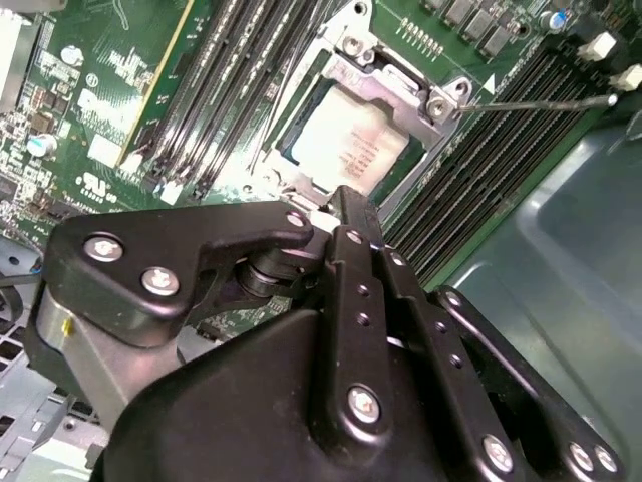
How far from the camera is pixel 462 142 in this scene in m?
0.188

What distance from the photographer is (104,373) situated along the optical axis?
6.7cm

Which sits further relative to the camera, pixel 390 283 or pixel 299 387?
pixel 390 283

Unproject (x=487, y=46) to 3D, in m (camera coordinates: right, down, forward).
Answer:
(0.070, -0.080, 0.165)

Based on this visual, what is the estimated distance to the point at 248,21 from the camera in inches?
6.41

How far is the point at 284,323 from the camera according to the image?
0.281 feet

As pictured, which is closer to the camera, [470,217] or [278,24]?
[278,24]

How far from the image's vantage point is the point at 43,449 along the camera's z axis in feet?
0.539

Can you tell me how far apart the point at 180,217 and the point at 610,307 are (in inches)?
5.76

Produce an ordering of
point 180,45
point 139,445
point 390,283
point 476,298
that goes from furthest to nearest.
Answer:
point 476,298, point 180,45, point 390,283, point 139,445

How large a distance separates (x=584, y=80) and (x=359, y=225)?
124 millimetres

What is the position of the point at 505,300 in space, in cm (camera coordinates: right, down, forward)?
(8.5, 2.9, 18.2)

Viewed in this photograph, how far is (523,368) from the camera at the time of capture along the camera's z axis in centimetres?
10.5

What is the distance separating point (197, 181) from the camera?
191 mm

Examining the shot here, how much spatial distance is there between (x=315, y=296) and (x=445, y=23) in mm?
133

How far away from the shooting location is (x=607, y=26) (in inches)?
6.55

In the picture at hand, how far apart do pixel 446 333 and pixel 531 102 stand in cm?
9.1

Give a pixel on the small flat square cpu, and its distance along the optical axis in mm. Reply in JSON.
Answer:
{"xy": [350, 150], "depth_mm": 182}
